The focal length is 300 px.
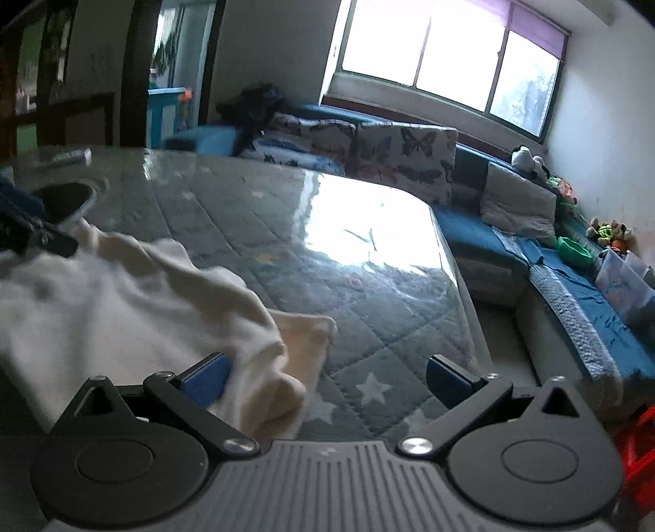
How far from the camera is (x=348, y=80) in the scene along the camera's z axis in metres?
2.05

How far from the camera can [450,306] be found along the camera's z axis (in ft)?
0.90

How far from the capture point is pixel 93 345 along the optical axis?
0.13m

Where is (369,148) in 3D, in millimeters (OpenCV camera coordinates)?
(240, -775, 1617)

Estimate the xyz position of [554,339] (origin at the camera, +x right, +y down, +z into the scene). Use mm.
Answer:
(980, 241, 1032)

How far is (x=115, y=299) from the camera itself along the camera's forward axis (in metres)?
0.17

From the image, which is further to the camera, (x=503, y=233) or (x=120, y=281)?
(x=503, y=233)

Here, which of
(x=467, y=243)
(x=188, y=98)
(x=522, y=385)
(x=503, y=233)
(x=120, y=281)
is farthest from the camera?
(x=188, y=98)

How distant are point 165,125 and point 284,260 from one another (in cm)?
333.1

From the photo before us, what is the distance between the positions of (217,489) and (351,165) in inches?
69.56

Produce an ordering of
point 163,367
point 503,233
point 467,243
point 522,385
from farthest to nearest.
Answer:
1. point 503,233
2. point 467,243
3. point 522,385
4. point 163,367

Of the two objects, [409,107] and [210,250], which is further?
[409,107]

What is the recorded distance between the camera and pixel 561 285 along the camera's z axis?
1.11 metres

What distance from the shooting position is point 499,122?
83.05 inches

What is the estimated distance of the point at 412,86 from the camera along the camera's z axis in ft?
6.88

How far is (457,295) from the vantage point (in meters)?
0.29

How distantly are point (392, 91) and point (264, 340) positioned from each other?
2.52 meters

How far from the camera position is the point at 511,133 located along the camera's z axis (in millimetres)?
2079

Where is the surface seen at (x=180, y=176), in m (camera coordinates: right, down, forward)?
(-0.236, -0.171, 0.425)

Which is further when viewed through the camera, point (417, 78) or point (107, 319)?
point (417, 78)

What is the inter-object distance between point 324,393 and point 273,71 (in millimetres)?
2005

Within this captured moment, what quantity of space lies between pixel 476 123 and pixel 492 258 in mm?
1538

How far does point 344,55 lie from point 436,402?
8.831ft
